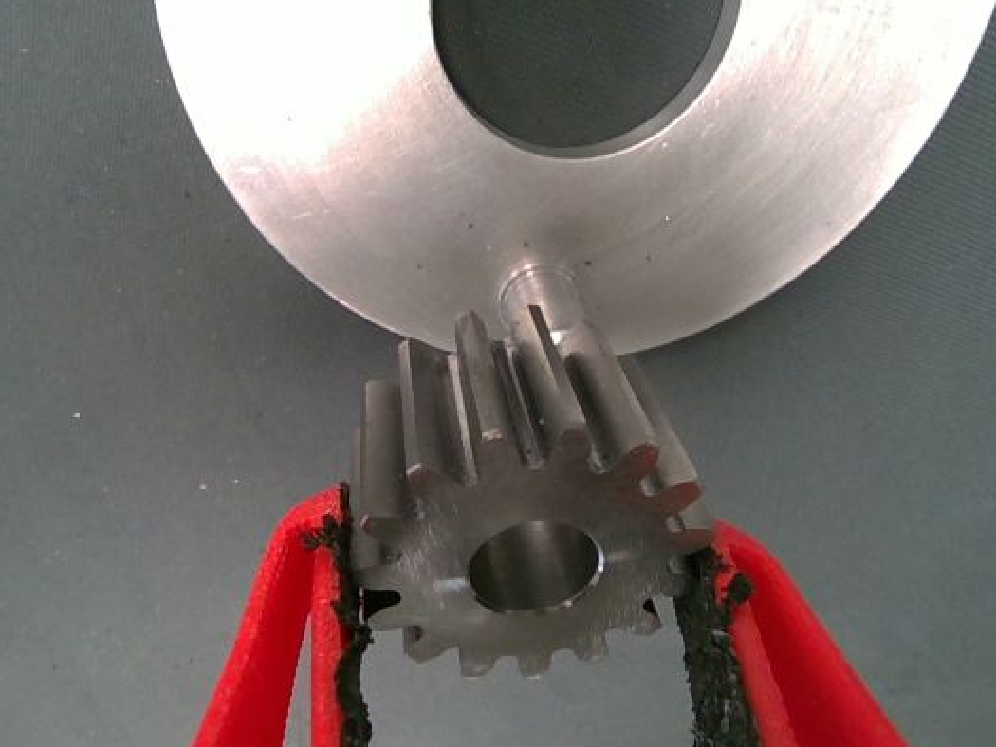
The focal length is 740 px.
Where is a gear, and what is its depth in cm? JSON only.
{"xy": [528, 497], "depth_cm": 7.7}
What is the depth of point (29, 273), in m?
0.143
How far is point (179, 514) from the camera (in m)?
0.178
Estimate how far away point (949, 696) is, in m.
0.233
